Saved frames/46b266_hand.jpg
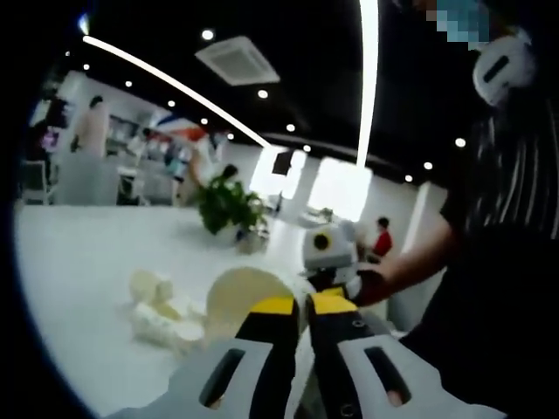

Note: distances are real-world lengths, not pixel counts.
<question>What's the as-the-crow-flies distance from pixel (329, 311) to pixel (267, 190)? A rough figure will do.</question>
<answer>5.4m.</answer>
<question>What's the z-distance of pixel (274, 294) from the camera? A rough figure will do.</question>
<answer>0.1m.</answer>
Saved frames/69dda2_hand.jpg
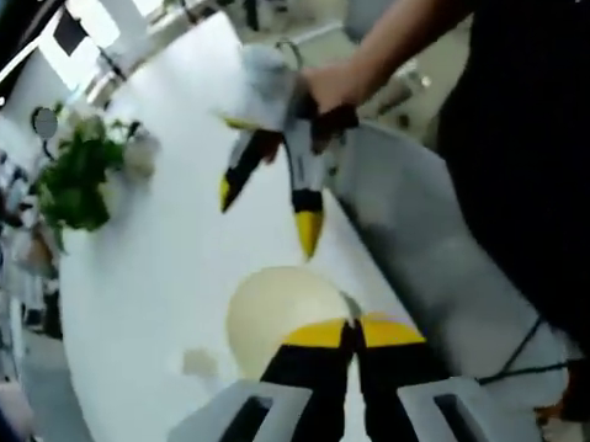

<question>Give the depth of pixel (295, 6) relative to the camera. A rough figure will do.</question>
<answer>2.1m.</answer>
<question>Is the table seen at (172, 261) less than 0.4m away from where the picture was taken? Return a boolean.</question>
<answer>False</answer>
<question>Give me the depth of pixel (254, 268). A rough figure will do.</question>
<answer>0.5m.</answer>
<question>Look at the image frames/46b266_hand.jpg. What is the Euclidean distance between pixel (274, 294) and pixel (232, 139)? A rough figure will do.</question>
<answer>6.7m.</answer>
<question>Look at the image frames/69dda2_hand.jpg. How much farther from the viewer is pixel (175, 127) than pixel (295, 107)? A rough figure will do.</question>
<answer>0.5m.</answer>
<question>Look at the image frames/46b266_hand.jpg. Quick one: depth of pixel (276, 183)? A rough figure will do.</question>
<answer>5.4m.</answer>
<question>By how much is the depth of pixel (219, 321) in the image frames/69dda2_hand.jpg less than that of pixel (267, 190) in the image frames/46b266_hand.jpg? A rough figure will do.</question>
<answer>5.0m.</answer>
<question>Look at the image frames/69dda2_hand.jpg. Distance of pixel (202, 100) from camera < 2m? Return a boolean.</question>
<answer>True</answer>
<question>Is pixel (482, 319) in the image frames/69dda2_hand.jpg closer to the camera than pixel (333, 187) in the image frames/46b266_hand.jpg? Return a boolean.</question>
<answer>True</answer>
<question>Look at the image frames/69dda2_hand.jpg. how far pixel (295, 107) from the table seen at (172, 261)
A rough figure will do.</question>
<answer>0.5m.</answer>
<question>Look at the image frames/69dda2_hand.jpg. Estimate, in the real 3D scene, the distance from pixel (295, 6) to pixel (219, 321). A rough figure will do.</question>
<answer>2.9m.</answer>
